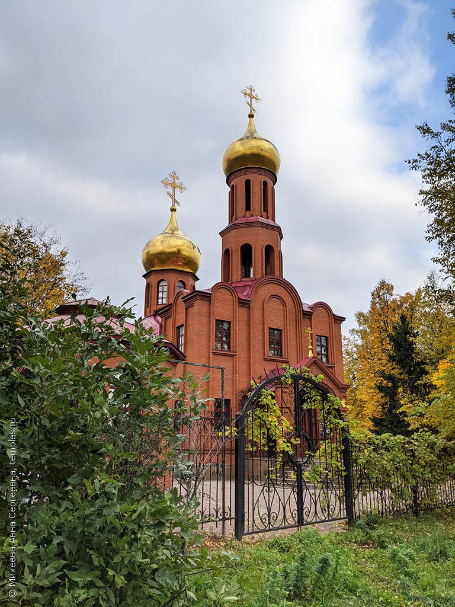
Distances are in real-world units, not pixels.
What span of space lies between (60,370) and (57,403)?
16 cm

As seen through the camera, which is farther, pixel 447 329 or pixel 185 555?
pixel 447 329

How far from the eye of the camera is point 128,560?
6.68ft

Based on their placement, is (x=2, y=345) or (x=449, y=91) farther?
(x=449, y=91)

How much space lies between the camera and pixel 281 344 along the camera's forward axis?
20.6 metres

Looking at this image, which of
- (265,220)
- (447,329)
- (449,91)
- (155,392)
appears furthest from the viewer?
(265,220)

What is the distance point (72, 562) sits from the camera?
2.10 metres

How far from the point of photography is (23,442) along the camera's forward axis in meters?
2.13

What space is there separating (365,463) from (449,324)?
13562 mm

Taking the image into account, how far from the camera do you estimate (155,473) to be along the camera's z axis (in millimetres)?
2492

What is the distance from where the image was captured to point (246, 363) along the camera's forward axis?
64.3 feet

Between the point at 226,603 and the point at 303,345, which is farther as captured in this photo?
the point at 303,345

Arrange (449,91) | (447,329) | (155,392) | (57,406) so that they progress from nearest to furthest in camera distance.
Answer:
(57,406) < (155,392) < (449,91) < (447,329)

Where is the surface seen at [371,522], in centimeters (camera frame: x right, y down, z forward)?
(245, 374, 776)

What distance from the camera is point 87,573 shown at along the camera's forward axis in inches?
80.0

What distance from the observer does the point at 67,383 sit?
2.27 meters

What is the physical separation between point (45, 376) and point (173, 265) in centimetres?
2611

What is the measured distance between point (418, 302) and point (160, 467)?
25.9 meters

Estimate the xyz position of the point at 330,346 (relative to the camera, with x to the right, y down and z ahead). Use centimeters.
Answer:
(496, 207, 2195)

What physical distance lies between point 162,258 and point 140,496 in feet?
85.8

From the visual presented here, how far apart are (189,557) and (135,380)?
961 mm

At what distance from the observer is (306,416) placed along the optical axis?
53.3 feet

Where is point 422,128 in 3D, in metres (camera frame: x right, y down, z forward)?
(6.62, -5.93, 15.41)
